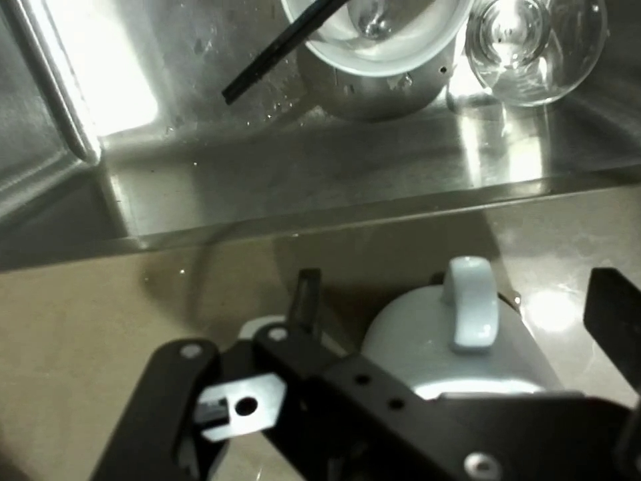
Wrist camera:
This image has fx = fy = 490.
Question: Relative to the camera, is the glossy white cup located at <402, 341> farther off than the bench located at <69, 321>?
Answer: no

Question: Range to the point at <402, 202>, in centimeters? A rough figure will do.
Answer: It's roughly 21 centimeters from the lens.

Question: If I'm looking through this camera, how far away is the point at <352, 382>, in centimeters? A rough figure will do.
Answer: The point at <352, 382> sits about 9 centimeters away.

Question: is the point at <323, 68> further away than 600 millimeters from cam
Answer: no

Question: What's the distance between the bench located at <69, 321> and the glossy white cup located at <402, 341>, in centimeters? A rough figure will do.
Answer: Roughly 17 centimeters in a straight line.

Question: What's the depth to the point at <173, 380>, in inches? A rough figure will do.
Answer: 4 inches or so.

